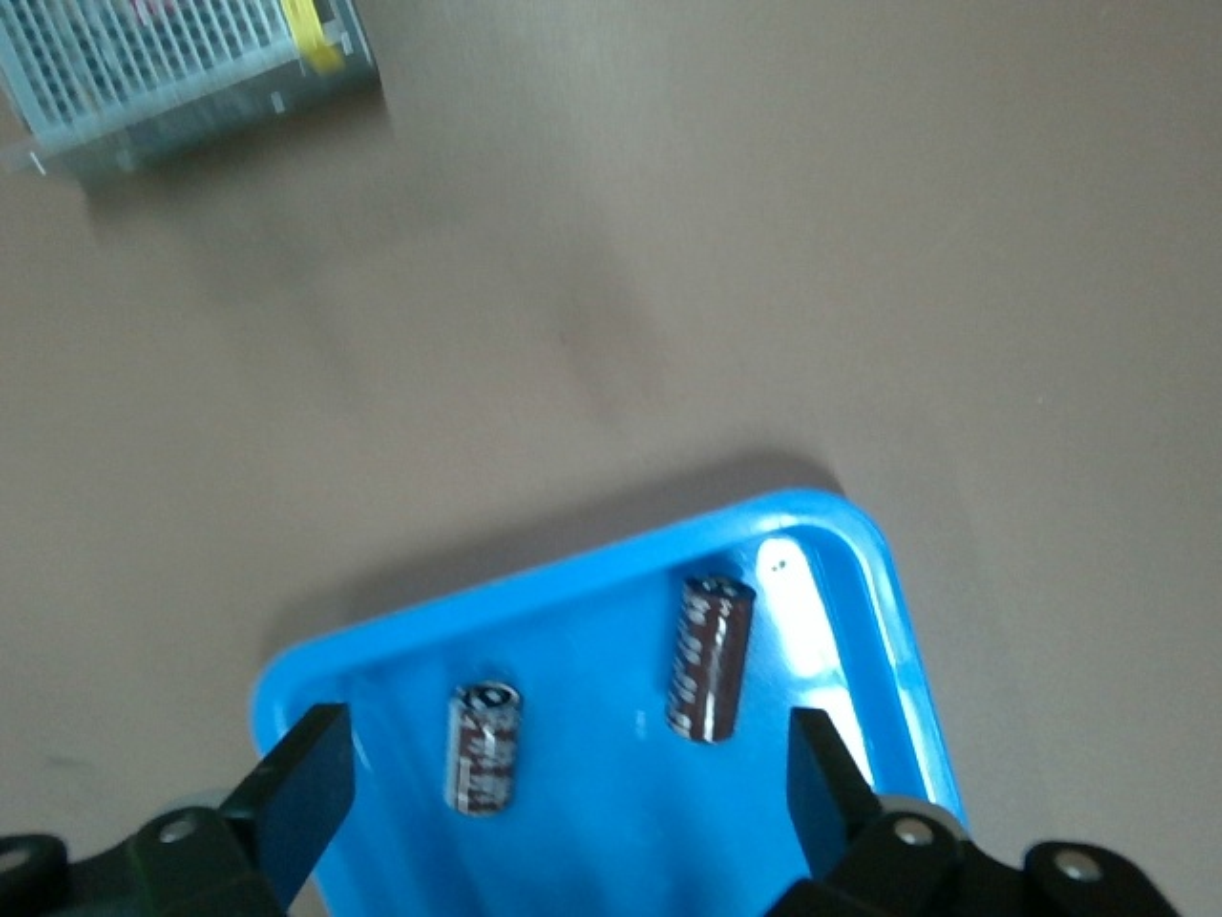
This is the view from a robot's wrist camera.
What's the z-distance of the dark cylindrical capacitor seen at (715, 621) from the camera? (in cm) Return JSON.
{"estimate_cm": 28.4}
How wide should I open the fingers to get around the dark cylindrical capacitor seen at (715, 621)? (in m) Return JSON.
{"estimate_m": 0.027}
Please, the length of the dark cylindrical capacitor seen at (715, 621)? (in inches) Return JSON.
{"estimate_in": 2.5}
